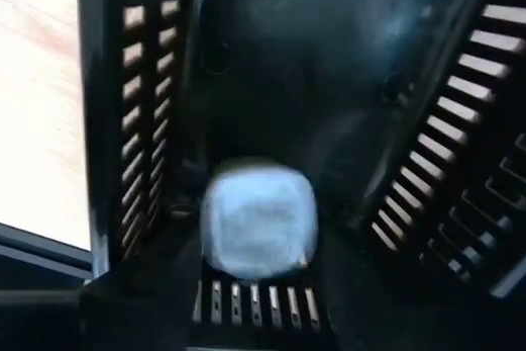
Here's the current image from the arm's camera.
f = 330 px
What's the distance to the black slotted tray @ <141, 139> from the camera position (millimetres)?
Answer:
The camera is 92 mm from the black slotted tray @ <141, 139>.
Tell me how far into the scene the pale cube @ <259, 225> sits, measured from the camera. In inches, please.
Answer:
Roughly 3.8 in from the viewpoint.
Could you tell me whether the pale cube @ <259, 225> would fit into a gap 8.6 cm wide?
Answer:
yep
